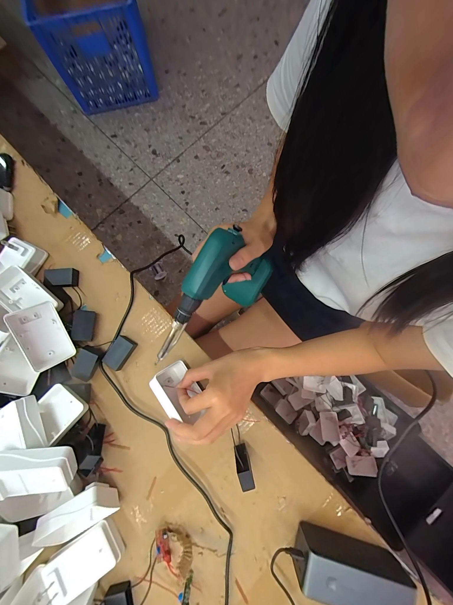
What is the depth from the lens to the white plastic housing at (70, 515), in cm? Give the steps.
Opposite edges: (32, 543), (117, 490)
Actual size across the view ≈ 13.7 cm
Size in pixels = √((117 - 32)² + (543 - 490)²) = 100 px
Focal length ≈ 230 px
Distance from the camera = focal length × actual size / size in pixels = 230 × 13.7 / 100 = 31.5 cm
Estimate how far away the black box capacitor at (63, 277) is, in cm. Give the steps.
Opposite edges: (44, 278), (79, 276)
Actual size across the view ≈ 5.9 cm
Size in pixels = √((79 - 44)² + (278 - 276)²) = 35 px
Distance from the camera = focal length × actual size / size in pixels = 230 × 5.9 / 35 = 38.8 cm
